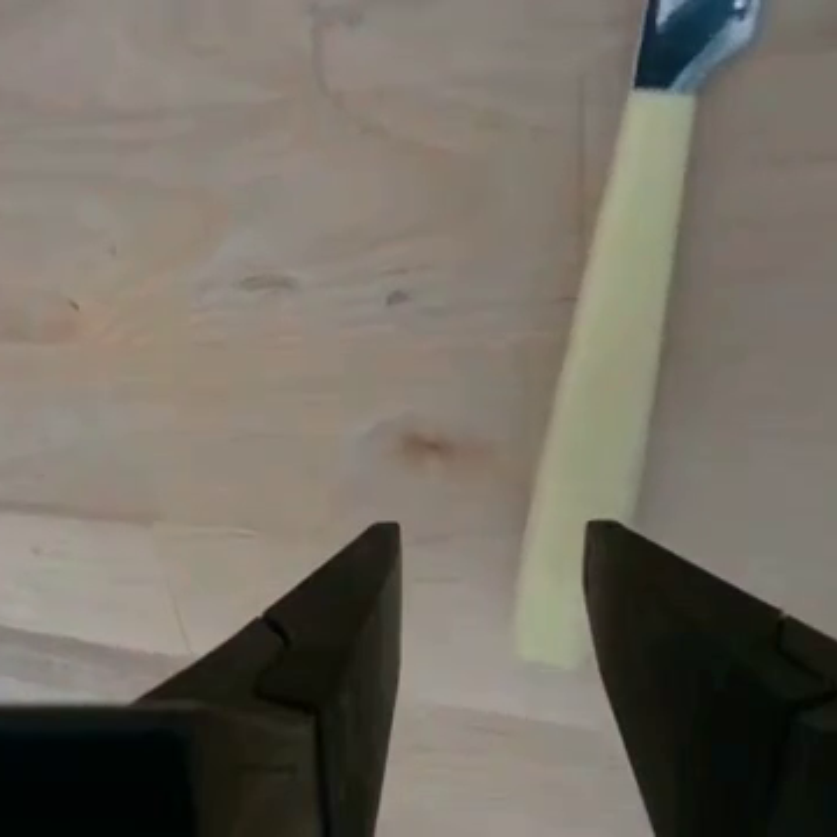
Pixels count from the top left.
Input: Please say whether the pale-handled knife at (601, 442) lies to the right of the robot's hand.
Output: yes
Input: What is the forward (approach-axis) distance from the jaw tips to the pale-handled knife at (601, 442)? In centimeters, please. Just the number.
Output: 3.7
